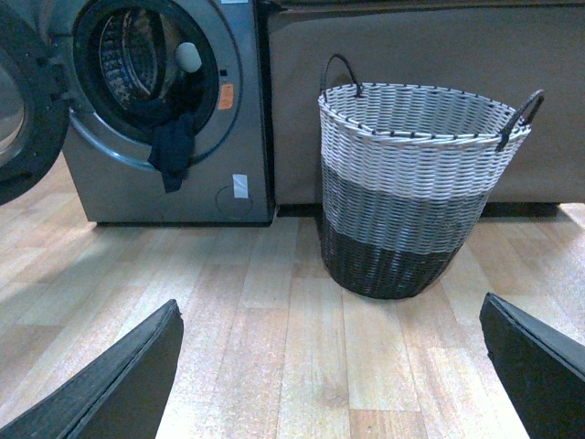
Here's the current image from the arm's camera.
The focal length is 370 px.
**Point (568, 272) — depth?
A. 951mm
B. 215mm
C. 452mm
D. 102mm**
A. 951mm

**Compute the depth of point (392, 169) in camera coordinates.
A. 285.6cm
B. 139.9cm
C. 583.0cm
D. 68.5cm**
D. 68.5cm

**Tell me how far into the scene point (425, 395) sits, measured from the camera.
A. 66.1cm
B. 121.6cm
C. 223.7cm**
A. 66.1cm

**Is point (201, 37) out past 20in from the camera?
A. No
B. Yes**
B. Yes

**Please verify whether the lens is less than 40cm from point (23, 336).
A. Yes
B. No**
B. No

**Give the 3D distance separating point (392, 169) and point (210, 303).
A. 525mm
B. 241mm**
A. 525mm

